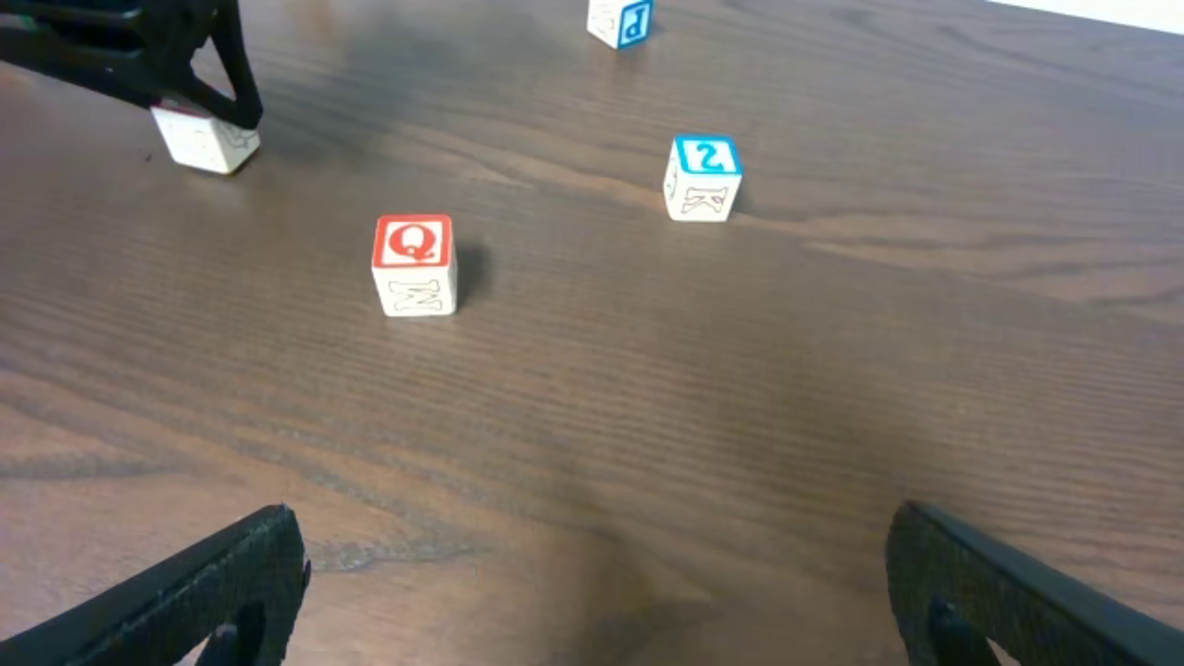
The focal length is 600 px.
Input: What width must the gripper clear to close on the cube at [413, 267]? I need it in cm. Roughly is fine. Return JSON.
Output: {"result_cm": 3}
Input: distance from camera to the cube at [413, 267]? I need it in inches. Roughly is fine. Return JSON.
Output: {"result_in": 9}
